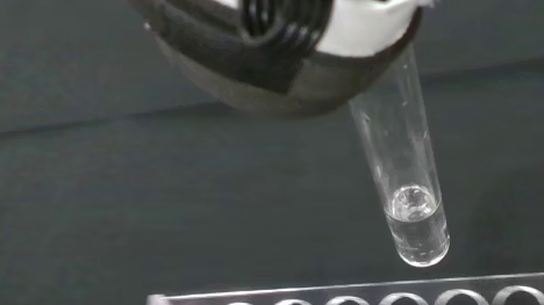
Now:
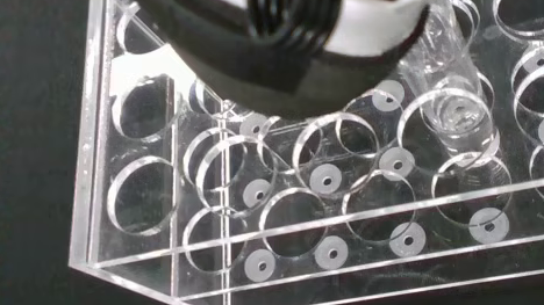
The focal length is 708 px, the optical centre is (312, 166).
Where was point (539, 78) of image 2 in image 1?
out of view
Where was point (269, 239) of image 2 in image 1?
out of view
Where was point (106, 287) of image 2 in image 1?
out of view
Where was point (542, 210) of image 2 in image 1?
out of view
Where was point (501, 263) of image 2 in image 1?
out of view
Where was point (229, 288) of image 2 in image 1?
out of view
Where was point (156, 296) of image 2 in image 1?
out of view
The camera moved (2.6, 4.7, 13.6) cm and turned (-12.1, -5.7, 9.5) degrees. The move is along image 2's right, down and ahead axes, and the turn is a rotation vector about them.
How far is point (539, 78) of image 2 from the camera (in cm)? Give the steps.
In image 1: out of view, so can't triangulate
Estimated depth ≈ 21.9 cm
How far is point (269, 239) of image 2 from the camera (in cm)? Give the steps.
In image 1: out of view, so can't triangulate
Estimated depth ≈ 23.1 cm
